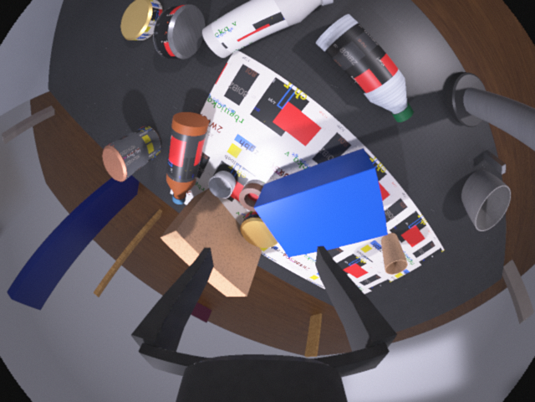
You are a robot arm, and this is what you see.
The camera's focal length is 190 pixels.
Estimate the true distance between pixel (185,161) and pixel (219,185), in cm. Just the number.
10
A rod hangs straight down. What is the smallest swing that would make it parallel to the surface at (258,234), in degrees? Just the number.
90
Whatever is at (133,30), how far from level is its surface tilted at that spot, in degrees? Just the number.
0
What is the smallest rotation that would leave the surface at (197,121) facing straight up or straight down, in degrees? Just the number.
90
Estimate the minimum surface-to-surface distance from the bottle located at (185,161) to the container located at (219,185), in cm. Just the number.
3
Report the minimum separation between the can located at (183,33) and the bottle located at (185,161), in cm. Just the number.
9
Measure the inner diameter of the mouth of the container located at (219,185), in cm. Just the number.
5
